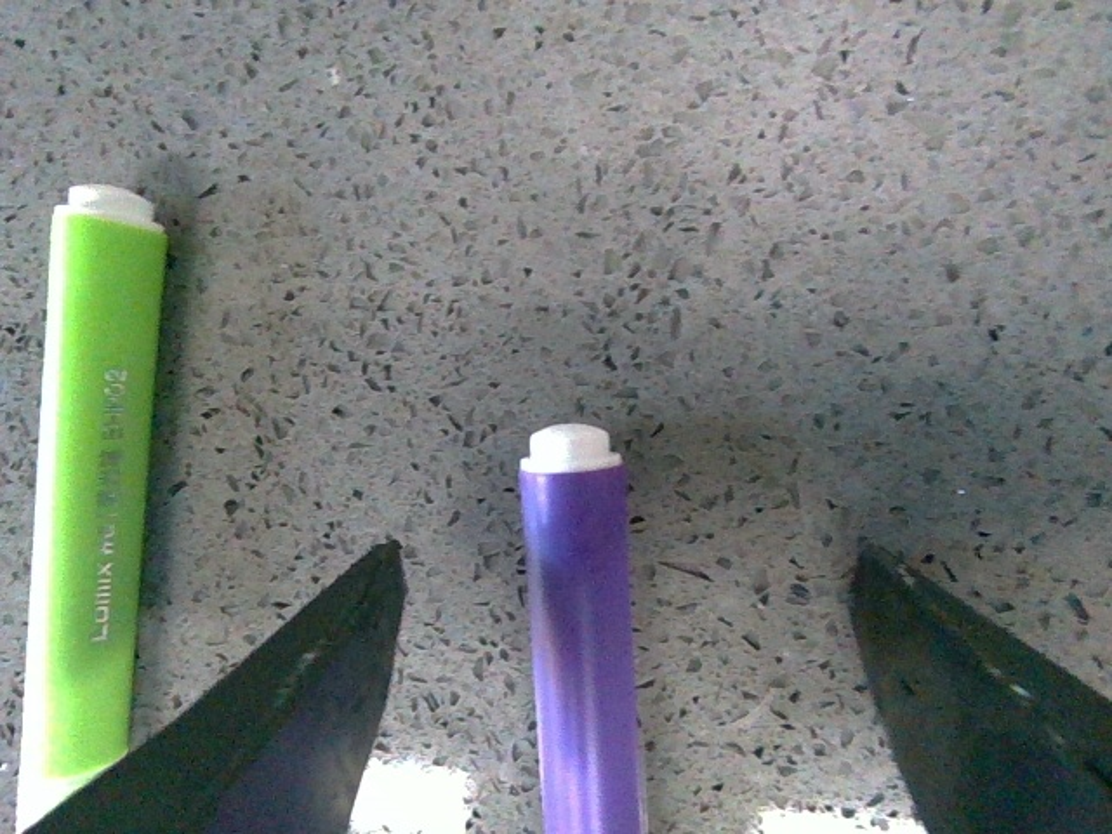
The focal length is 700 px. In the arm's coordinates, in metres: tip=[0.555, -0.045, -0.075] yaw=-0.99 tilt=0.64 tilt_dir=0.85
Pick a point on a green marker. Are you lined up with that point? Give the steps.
Green marker: pixel (106, 235)
Where the gripper would land if lowered straight down: (616, 572)
Error right in the picture: about -0.082 m
Error up in the picture: about 0.052 m
Picture right, in the arm's axes = (cos(yaw), sin(yaw)) = (cos(-0.99), sin(-0.99)) = (0.549, -0.836)
Picture up, in the arm's axes = (-sin(yaw), cos(yaw)) = (0.836, 0.549)
Move = error right * picture right + error up * picture up = -0.082 * (0.549, -0.836) + 0.052 * (0.836, 0.549) = (-0.002, 0.097) m
Goal = tip + move = (0.555, -0.045) + (-0.002, 0.097) = (0.553, 0.052) m
Distance to move = sqrt((-0.002)^2 + 0.097^2) = 0.097 m
Lined up (within 0.02 m)? 0.097 >= 0.02, so no
